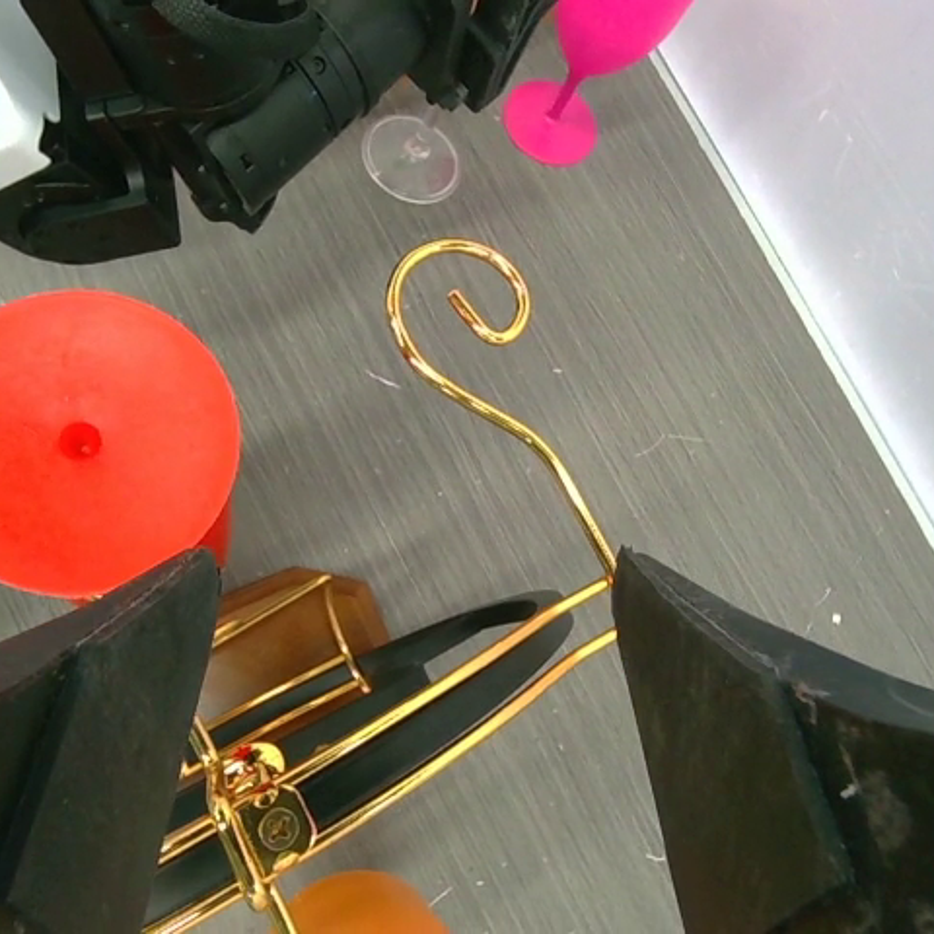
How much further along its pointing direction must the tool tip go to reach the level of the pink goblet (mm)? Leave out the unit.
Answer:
413
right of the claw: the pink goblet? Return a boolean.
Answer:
True
